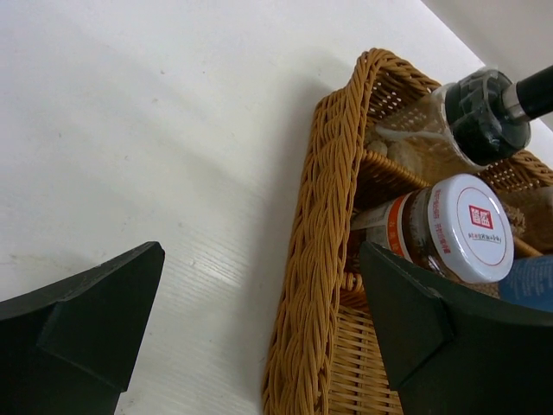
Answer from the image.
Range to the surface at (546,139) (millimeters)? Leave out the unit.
507

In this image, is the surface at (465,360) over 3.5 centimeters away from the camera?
Yes

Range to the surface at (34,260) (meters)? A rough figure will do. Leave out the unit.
0.17

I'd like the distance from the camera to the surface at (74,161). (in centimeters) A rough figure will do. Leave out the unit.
19

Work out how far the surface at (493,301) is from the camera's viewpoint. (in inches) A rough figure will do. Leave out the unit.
3

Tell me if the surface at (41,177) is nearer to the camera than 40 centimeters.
Yes

